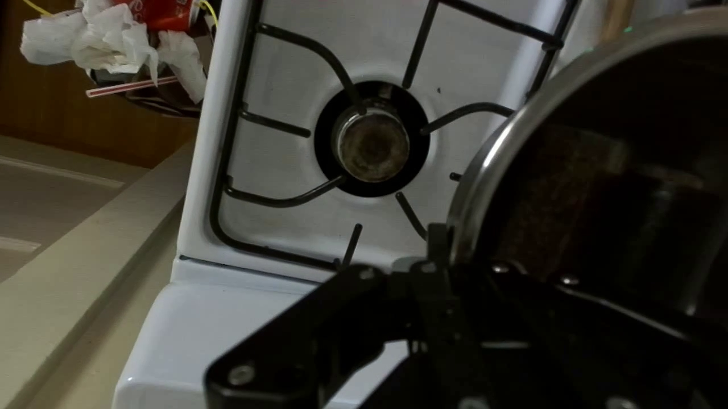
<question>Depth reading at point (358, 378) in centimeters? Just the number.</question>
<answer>31.6</answer>
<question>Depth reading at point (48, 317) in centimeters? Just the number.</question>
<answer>39.0</answer>
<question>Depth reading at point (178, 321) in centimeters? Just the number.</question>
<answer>30.0</answer>
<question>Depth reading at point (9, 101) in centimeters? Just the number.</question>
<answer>111.5</answer>
